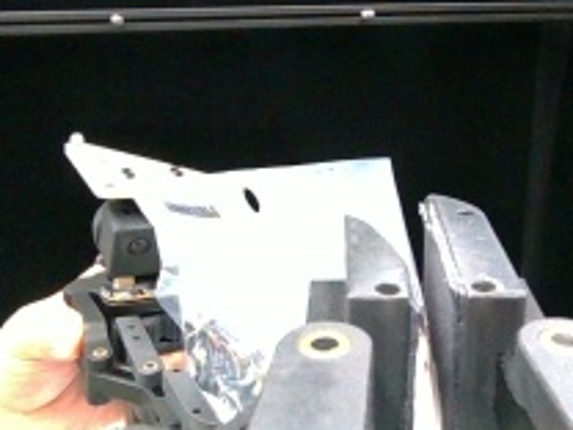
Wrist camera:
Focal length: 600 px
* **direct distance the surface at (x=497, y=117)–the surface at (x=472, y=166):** 0.12 m.
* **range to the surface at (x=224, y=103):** 1.14 m.
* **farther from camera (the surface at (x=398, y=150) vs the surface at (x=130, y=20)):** The surface at (x=398, y=150).
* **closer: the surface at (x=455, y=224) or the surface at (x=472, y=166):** The surface at (x=455, y=224).
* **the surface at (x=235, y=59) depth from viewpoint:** 1.12 m.
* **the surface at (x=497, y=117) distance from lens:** 1.26 m.
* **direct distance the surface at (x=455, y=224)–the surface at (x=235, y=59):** 1.07 m.
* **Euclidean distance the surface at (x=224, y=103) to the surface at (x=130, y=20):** 0.22 m.
